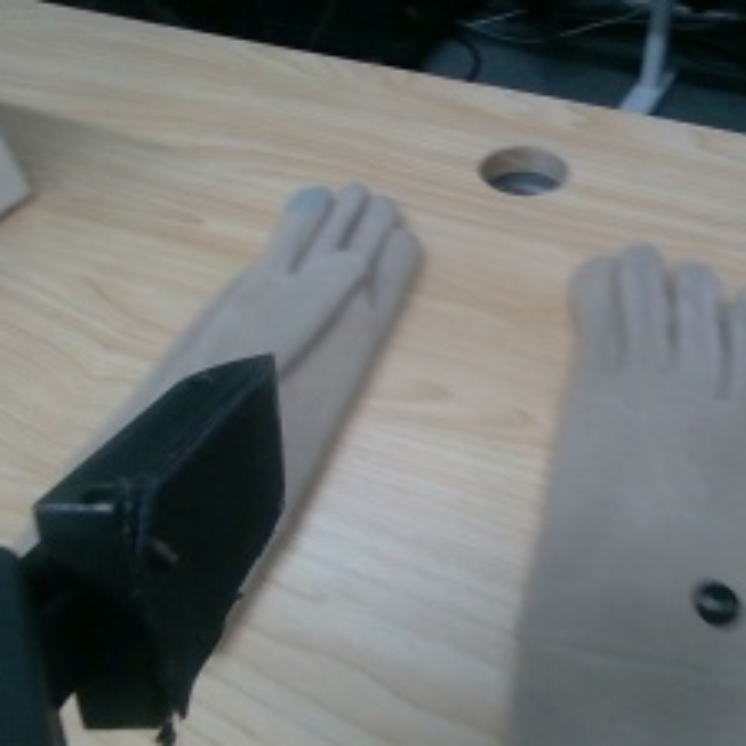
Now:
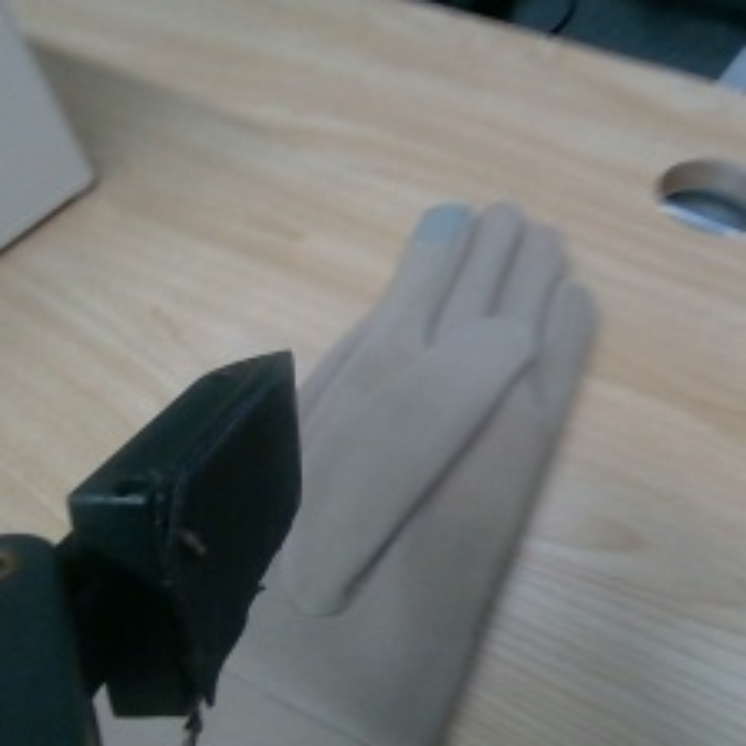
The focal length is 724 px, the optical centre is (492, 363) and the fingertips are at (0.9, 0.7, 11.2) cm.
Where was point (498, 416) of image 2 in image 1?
[342, 317]
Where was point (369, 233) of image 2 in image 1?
[254, 215]
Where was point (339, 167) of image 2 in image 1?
[230, 170]
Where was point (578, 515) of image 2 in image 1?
[403, 381]
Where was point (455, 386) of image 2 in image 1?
[308, 299]
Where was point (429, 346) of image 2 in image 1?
[291, 277]
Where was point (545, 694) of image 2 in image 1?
[373, 488]
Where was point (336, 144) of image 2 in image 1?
[227, 155]
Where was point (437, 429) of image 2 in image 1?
[295, 327]
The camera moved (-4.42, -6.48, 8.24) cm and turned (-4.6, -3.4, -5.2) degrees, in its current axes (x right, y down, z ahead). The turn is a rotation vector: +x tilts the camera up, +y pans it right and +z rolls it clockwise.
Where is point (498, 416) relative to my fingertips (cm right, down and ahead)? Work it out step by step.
Match in image 1: (342, 317)
Lens distortion: small
Corrected for the turn = (342, 317) rotated by (4.6, 3.4, 5.2) degrees = (393, 248)
Parallax in y = 248 - 416 = -168 px
Pixels from centre = 248 - 363 = -115 px
Depth = (focal length · move down - pixels from centre · move ahead) / parallax = (724 · (-6.48) - (-115) · 8.24) / (-168) = (-4691.52 - (-947.6)) / (-168) = -3743.92 / (-168) = 22.3 cm
Right of the camera = (x - centre x) · depth / focal length = (498 - 492) · 22.3 / 724 = 0.2 cm
Down from the camera = (y - centre y) · depth / focal length = (416 - 363) · 22.3 / 724 = 1.6 cm
From the fingertips = (right, down, depth) - fingertips = (0.2, 1.6, 22.3) - (0.9, 0.7, 11.2) = (-0.7, 0.9, 11.1) cm
Would closing now pinch that exact spot? no
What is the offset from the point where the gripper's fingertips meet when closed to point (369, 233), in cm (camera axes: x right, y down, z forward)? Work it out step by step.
Match in image 1: (254, 215)
Lens distortion: small
Corrected for the turn = (254, 215) rotated by (4.6, 3.4, 5.2) degrees = (313, 137)
Parallax in y = 137 - 233 = -96 px
Pixels from centre = 137 - 363 = -226 px
Depth = (focal length · move down - pixels from centre · move ahead) / parallax = (724 · (-6.48) - (-226) · 8.24) / (-96) = (-4691.52 - (-1862.24)) / (-96) = -2829.28 / (-96) = 29.5 cm
Right of the camera = (x - centre x) · depth / focal length = (369 - 492) · 29.5 / 724 = -5.0 cm
Down from the camera = (y - centre y) · depth / focal length = (233 - 363) · 29.5 / 724 = -5.3 cm
From the fingertips = (right, down, depth) - fingertips = (-5.0, -5.3, 29.5) - (0.9, 0.7, 11.2) = (-5.9, -6.0, 18.3) cm
Would closing now pinch that exact spot? no
